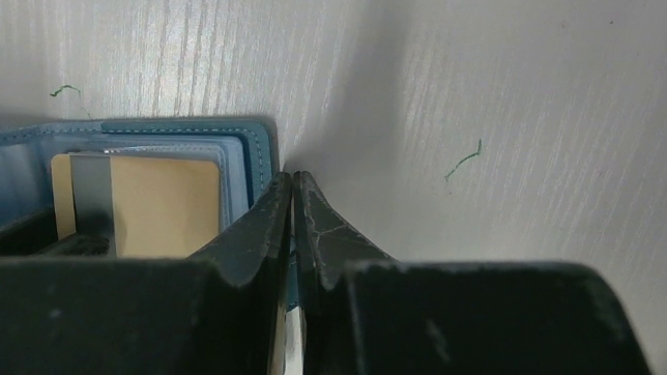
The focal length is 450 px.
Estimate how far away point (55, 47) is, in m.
0.15
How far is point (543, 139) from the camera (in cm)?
14.0
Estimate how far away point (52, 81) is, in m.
0.15
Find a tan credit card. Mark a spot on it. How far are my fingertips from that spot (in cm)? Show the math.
Where the fingertips would meet: pixel (290, 179), depth: about 15.0 cm
Tan credit card: pixel (161, 192), depth: about 14.6 cm
Ahead = object depth - fingertip depth = 14.6 - 15.0 = -0.4 cm
Right of the fingertips: about -4.2 cm
Down from the fingertips: about 0.4 cm
Distance = sqrt(ahead^2 + right^2 + down^2) = sqrt((-0.4)^2 + (-4.2)^2 + 0.4^2) = 4.2 cm
